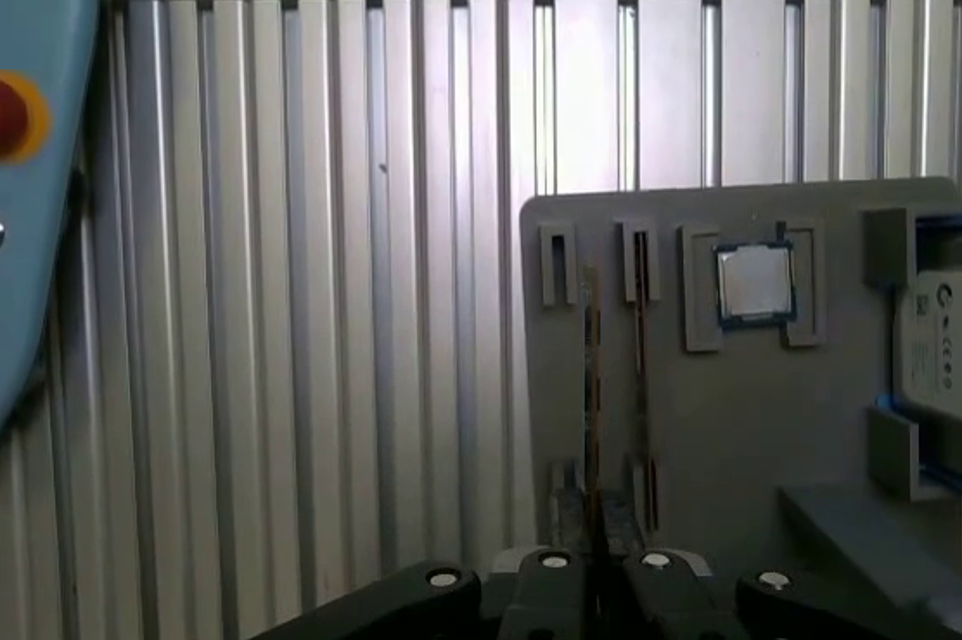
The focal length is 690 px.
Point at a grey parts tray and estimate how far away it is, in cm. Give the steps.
Position in the image: (755, 407)
Edges: (739, 187), (756, 558)
Span in pixels = √((756 - 739)² + (558 - 187)²) = 371 px
Real span ≈ 17.6 cm
Depth = focal length × real span / span in pixels = 690 × 17.6 / 371 = 32.7 cm
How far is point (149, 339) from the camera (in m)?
0.324
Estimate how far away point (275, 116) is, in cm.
31.9
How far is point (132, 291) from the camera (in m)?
0.323
